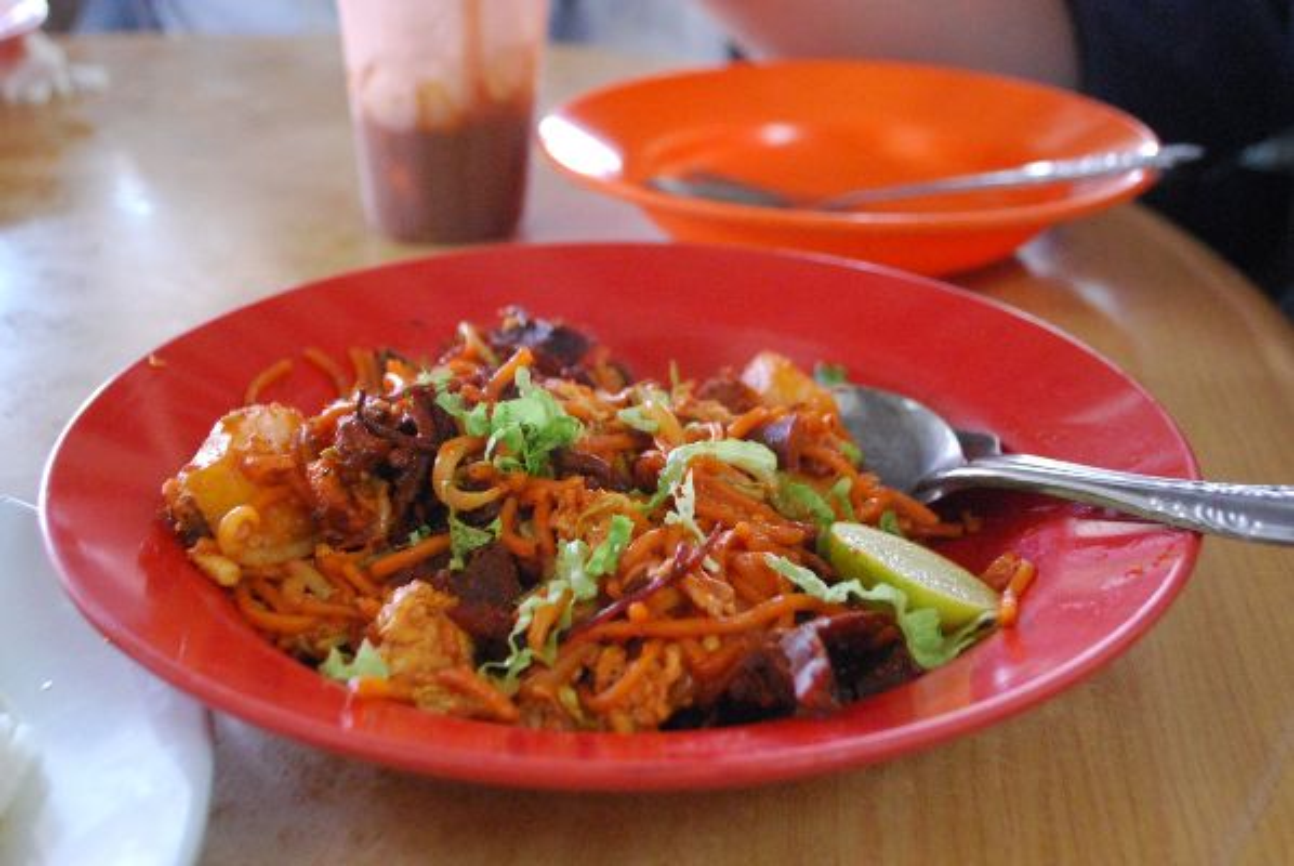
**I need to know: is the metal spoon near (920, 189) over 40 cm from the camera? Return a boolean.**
true

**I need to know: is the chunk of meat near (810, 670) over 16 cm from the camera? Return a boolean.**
true

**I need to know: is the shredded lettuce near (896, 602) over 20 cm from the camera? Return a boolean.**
true

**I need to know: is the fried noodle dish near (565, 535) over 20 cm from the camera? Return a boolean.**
true

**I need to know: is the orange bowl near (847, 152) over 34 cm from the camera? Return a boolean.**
true

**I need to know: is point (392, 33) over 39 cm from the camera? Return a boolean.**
true

